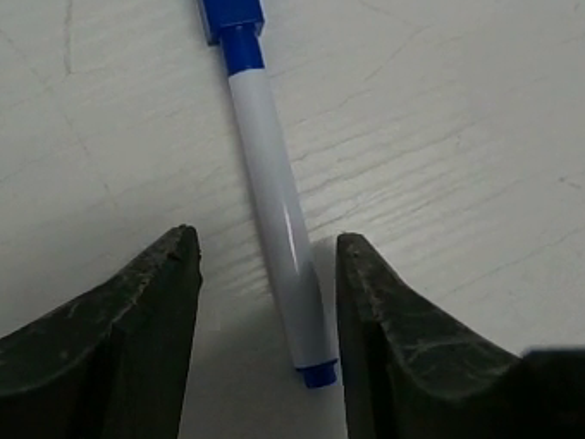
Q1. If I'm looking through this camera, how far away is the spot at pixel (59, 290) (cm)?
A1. 14.8

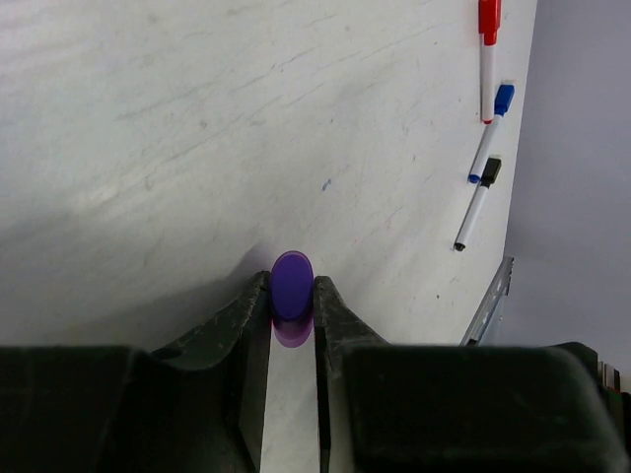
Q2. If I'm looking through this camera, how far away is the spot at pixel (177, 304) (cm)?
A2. 12.3

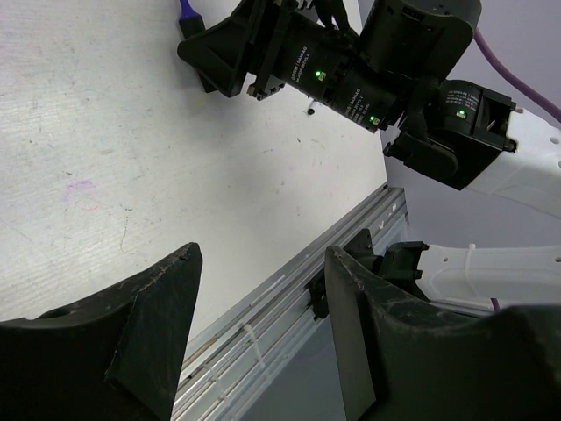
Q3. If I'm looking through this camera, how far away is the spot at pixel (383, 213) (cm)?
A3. 71.8

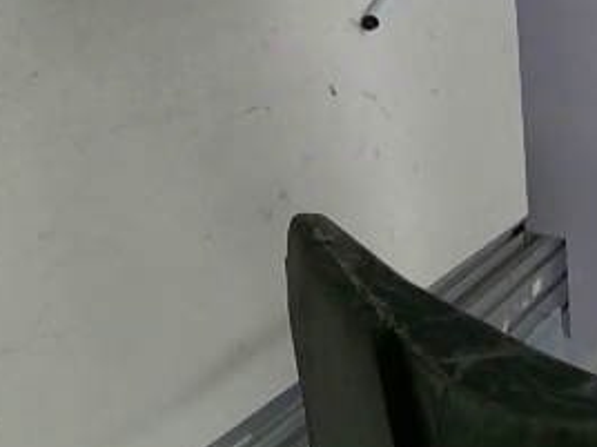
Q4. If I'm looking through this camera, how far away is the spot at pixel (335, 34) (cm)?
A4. 50.1

